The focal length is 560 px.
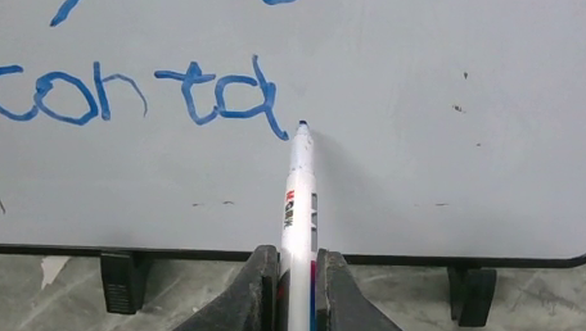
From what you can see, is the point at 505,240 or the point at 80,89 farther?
the point at 505,240

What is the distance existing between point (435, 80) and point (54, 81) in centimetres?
14.1

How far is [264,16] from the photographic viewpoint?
0.20 m

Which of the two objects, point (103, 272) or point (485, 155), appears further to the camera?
point (103, 272)

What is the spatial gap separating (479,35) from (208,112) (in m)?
0.10

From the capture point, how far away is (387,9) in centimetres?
19.5

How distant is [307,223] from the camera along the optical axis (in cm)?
15.6

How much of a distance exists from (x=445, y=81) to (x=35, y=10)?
0.484ft

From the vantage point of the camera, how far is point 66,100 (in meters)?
0.22

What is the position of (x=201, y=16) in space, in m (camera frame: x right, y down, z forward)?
(-0.032, -0.052, 0.200)

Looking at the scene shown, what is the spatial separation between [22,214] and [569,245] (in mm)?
236

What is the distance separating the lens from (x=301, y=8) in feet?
0.65

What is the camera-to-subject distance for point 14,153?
0.23 metres

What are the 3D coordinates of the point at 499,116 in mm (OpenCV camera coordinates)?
(79, -19, 210)

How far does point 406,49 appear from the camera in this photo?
20.1cm

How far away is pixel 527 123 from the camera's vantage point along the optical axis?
0.21 m

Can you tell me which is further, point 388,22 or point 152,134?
point 152,134

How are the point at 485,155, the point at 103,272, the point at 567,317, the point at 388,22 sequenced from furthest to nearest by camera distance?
the point at 567,317
the point at 103,272
the point at 485,155
the point at 388,22

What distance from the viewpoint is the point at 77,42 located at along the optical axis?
0.21 metres

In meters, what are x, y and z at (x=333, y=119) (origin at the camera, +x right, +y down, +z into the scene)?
(0.016, -0.017, 0.215)

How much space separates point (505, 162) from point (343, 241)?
0.247 feet

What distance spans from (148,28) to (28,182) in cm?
8.5

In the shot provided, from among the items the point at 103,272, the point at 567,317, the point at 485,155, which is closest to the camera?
the point at 485,155
